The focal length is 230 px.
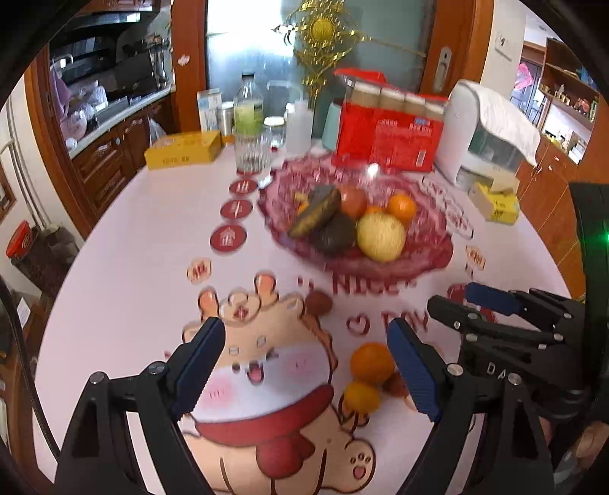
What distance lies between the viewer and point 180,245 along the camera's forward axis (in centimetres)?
32.0

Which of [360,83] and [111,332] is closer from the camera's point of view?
[111,332]

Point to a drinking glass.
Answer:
(251,152)

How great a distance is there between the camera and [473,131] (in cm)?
37.9

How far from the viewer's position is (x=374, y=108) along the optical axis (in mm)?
387

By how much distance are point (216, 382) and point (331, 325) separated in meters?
0.14

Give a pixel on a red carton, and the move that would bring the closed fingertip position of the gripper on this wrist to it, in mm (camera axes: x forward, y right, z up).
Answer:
(388, 137), offset (310, 188, 299)

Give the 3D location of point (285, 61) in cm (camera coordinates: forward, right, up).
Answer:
(46.1, -4.7, 52.3)

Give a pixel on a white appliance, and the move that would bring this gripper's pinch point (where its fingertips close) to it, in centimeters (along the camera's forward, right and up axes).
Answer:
(483, 133), offset (24.7, 43.7, 33.5)

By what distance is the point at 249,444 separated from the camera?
16.9 cm

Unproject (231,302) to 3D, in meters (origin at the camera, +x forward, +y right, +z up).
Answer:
(0.270, -0.086, -0.054)

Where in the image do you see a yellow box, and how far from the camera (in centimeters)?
[183, 150], 44.7 centimeters

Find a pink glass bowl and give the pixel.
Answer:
(438,249)

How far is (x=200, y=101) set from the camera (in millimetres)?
475

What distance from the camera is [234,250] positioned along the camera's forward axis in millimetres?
321

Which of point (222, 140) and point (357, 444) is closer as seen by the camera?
point (357, 444)

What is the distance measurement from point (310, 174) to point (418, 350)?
351 mm

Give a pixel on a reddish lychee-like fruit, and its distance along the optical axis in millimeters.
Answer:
[396,385], 198 millimeters

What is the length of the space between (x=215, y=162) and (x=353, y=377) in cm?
50.6

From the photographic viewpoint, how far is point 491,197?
0.42m

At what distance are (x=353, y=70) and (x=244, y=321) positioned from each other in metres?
0.51

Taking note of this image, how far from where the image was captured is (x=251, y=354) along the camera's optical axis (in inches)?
9.14

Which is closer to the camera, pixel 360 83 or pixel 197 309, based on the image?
pixel 197 309
